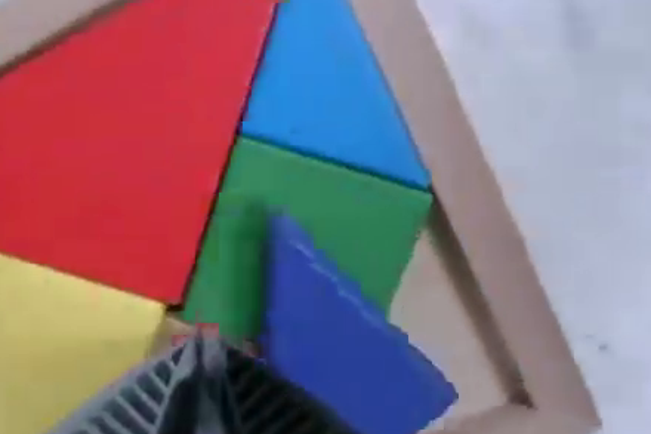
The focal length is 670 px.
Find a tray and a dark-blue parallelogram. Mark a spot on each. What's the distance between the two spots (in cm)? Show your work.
Tray: pixel (460, 181), depth ~ 11.2 cm
Dark-blue parallelogram: pixel (352, 338), depth ~ 10.8 cm
Gap in the image plane ~ 3.2 cm
Depth gap = 11.2 - 10.8 = 0.4 cm
Total distance = sqrt(gap in the image plane**2 + depth gap**2) = sqrt(3.2**2 + 0.4**2) = 3.2 cm
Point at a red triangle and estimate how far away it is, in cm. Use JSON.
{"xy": [80, 135], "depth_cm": 11.1}
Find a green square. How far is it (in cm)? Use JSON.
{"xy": [339, 218], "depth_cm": 11.2}
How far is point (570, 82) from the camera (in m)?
0.115
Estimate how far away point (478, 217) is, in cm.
11.3
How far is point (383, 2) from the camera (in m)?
0.105
